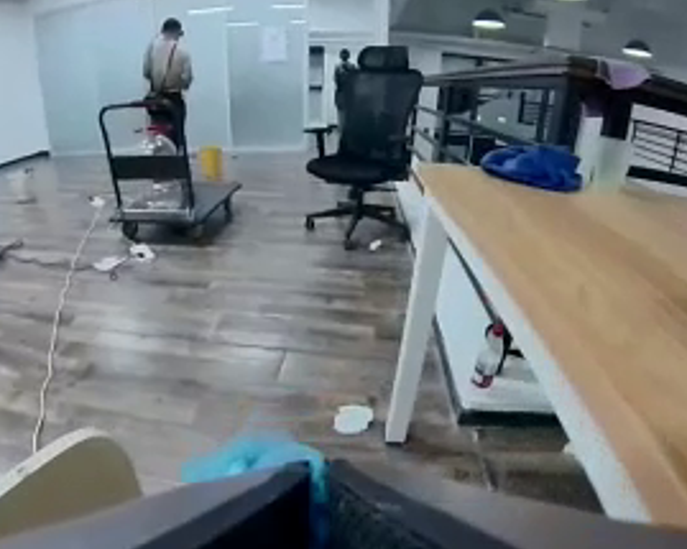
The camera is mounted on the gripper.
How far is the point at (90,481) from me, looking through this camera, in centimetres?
Estimated at 28.9 centimetres.
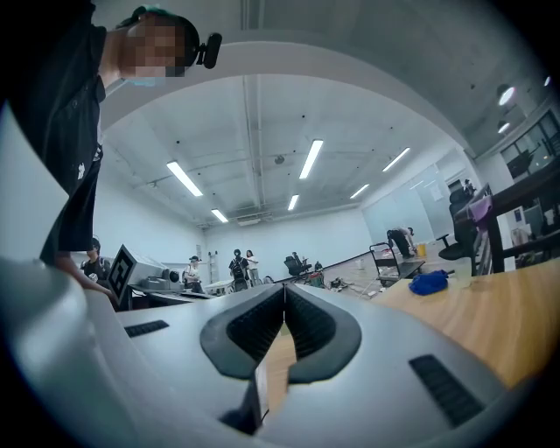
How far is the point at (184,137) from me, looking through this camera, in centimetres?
Estimated at 194.9 centimetres.
